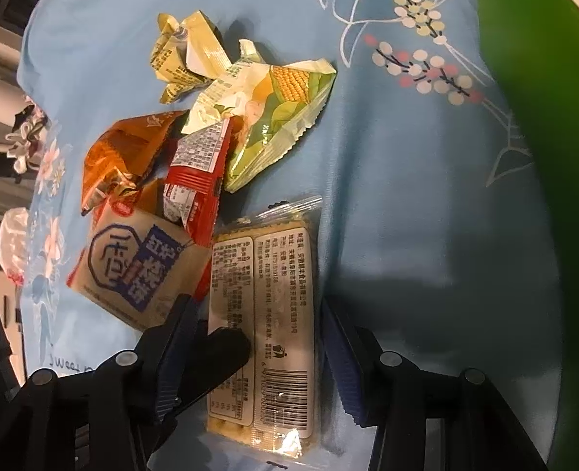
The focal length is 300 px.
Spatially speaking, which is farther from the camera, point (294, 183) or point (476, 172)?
point (294, 183)

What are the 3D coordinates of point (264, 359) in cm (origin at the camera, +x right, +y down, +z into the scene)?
(-0.9, 4.9, 11.2)

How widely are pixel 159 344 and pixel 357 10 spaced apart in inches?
7.51

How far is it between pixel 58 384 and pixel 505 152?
0.561 feet

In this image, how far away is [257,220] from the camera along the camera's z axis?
0.457ft

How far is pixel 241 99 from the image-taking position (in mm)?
132

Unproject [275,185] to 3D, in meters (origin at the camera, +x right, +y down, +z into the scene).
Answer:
(-0.007, -0.024, 0.143)

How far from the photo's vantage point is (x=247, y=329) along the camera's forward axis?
0.12 m

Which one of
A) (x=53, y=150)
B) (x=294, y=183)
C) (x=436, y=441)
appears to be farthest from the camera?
(x=53, y=150)

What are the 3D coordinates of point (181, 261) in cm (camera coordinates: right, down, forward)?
(-5.7, 1.4, 15.2)

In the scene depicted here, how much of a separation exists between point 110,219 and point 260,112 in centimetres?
11.3

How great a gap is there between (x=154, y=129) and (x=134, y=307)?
0.395 feet

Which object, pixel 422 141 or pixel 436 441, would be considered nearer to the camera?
pixel 436 441

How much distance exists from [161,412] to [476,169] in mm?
133

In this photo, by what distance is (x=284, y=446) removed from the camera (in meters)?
0.10

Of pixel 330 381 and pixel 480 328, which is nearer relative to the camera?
pixel 480 328

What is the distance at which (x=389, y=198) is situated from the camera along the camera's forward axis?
11.5cm

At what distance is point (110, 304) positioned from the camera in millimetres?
150

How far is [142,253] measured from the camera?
0.502ft

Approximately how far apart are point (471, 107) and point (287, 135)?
0.09 m

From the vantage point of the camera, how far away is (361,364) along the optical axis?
0.259 ft

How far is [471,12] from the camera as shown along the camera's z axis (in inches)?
4.05

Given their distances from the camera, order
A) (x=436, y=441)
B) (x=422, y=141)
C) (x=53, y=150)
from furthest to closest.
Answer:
(x=53, y=150) → (x=422, y=141) → (x=436, y=441)
